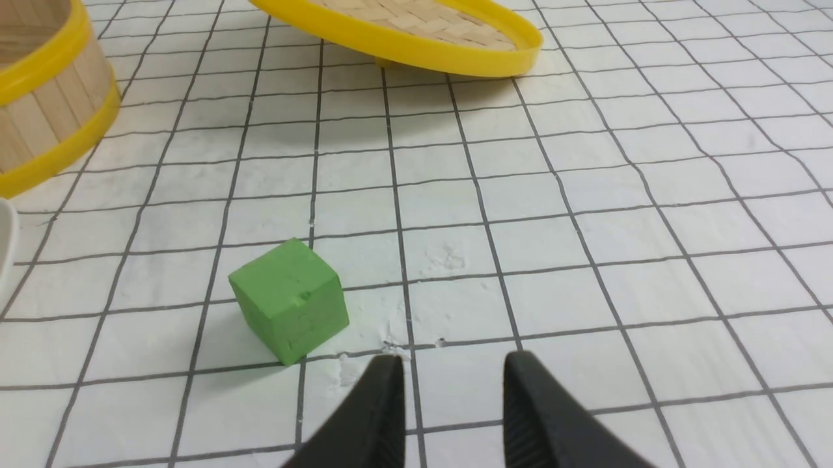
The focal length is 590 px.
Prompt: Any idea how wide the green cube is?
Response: ~0.045 m

